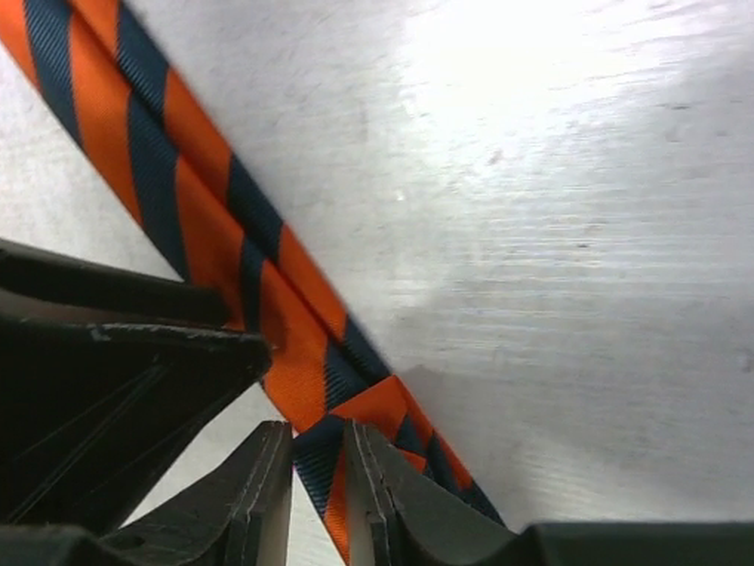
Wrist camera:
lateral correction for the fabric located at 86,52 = left: 0.070 m
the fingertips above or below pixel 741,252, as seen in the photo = below
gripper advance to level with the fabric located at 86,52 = 0.107 m
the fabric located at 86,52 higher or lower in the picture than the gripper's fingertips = higher
